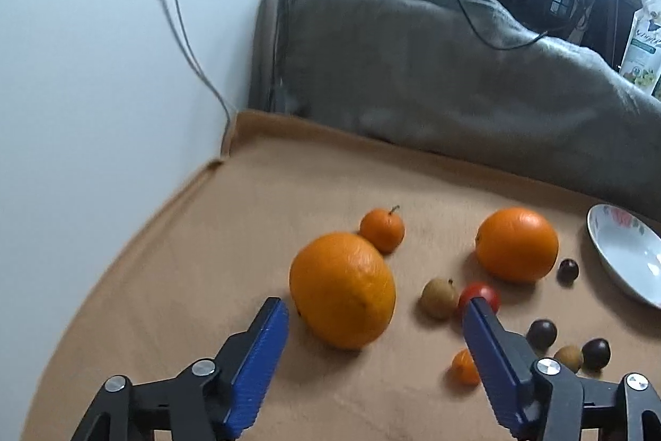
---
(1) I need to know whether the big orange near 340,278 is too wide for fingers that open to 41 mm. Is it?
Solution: yes
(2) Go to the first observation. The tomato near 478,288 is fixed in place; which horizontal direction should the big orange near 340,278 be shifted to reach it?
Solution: right
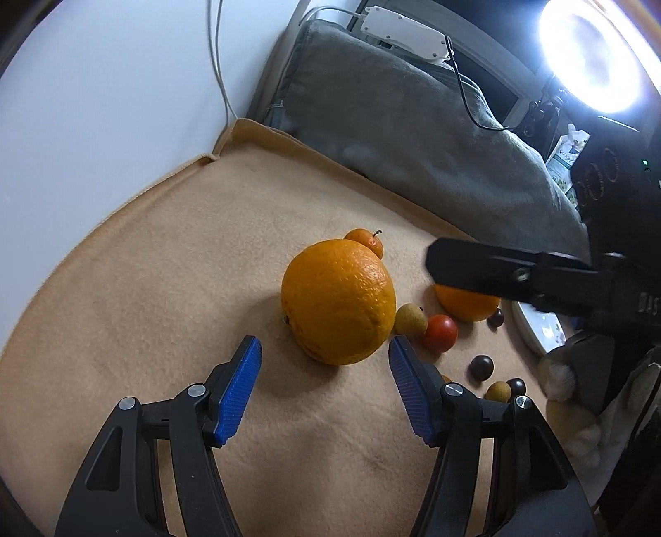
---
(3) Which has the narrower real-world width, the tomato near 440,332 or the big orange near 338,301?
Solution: the tomato
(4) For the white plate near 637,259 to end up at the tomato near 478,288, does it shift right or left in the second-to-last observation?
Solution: left
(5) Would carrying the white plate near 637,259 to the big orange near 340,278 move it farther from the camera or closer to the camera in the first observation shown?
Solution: closer
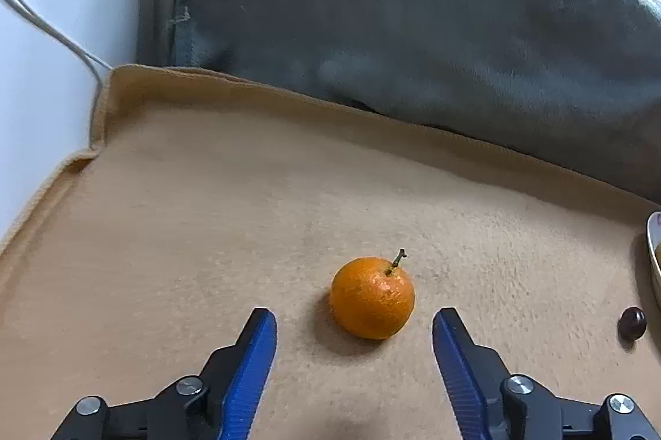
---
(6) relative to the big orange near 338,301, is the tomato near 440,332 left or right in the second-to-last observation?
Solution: right
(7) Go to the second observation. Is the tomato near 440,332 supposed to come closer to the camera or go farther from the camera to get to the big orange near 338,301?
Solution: closer
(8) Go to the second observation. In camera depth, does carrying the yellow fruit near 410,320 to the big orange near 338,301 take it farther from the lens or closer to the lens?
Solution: closer
